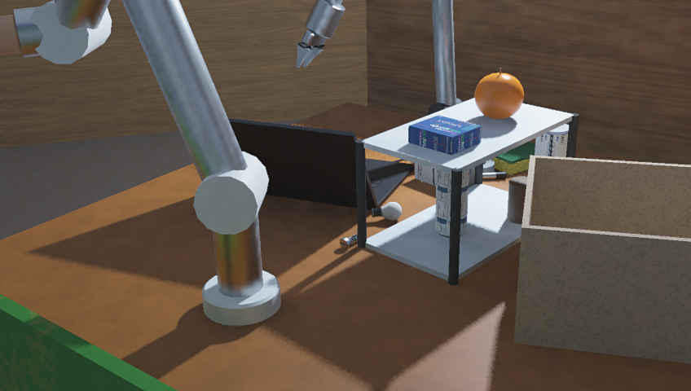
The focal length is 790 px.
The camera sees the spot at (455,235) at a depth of 1.2m.
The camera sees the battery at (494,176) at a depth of 1.6m.
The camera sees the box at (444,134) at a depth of 1.2m.
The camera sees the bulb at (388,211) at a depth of 1.4m.
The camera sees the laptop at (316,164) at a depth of 1.4m.
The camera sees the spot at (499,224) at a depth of 1.4m.
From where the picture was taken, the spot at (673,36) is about 1.6m away.
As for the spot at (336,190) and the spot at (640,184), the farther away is the spot at (336,190).
